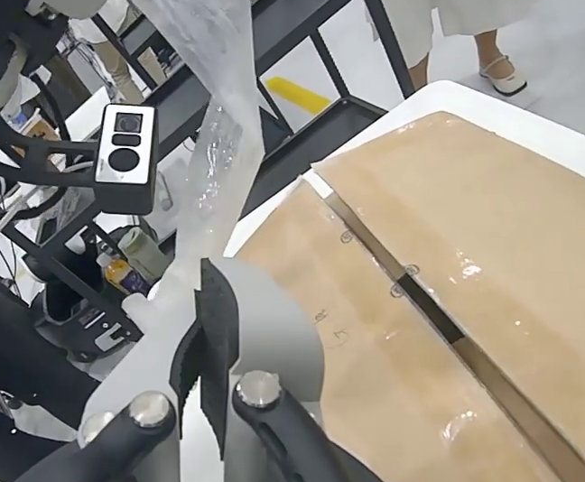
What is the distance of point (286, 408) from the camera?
3.16 inches

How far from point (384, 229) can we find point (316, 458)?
24.3 centimetres

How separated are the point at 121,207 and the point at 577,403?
0.244 m

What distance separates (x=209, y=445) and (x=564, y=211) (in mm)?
386

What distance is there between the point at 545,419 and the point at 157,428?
174 millimetres

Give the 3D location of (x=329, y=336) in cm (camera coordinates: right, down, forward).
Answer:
(2.3, 6.4, 28.6)

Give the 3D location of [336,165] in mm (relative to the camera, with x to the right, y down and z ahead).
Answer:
(34, -57, 368)

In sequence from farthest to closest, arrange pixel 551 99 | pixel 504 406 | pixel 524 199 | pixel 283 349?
1. pixel 551 99
2. pixel 524 199
3. pixel 504 406
4. pixel 283 349

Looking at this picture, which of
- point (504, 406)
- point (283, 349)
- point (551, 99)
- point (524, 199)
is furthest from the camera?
point (551, 99)

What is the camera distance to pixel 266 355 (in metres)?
0.092

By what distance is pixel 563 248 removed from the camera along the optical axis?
0.251m

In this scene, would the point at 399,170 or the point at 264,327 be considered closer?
the point at 264,327

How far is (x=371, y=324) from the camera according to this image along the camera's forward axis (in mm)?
272

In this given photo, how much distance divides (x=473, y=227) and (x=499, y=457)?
135mm

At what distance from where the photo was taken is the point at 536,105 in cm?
150.1

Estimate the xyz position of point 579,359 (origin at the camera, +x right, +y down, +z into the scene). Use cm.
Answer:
(12.4, 5.3, 20.3)

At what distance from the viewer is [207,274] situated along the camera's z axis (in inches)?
4.41

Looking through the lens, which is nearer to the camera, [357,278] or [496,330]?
[496,330]

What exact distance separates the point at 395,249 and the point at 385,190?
0.200 ft

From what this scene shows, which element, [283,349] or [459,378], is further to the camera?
[459,378]

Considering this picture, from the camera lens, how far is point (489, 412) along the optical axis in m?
0.206

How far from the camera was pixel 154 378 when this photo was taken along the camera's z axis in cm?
8.9

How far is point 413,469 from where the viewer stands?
8.26 inches
